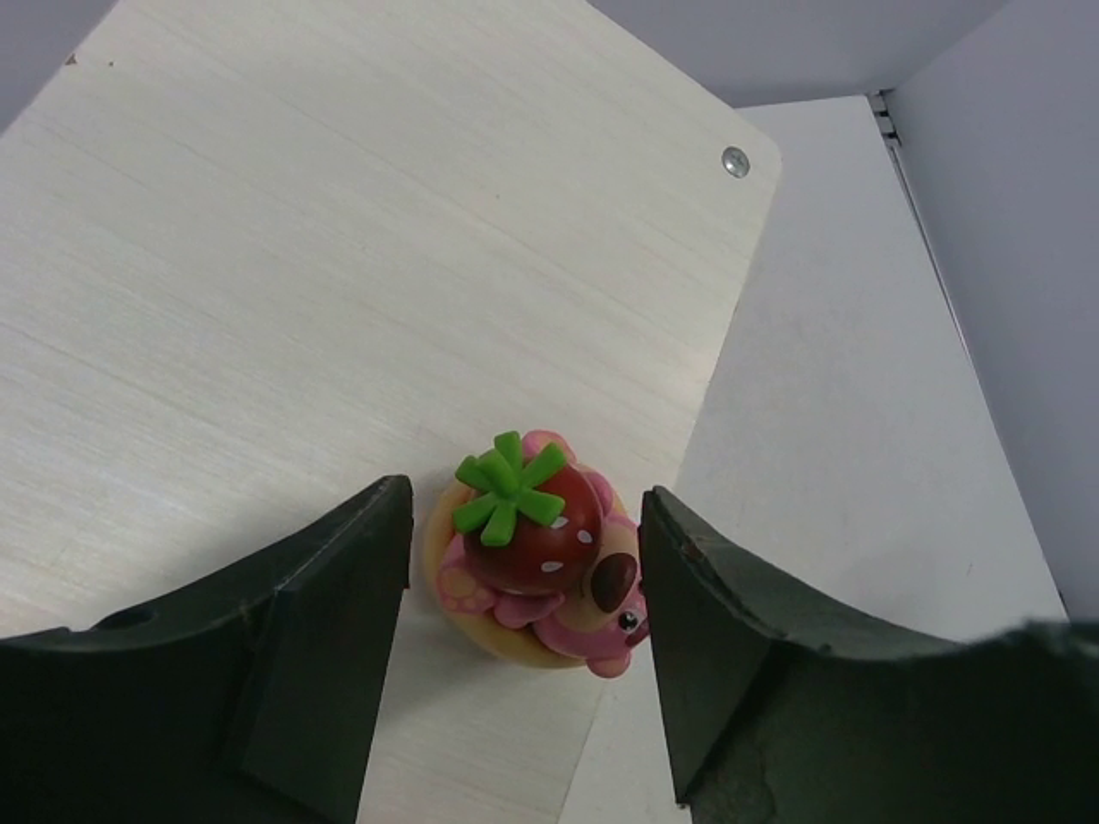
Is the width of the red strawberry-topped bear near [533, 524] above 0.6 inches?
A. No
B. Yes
B
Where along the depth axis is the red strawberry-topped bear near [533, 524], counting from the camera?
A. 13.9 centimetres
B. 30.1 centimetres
A
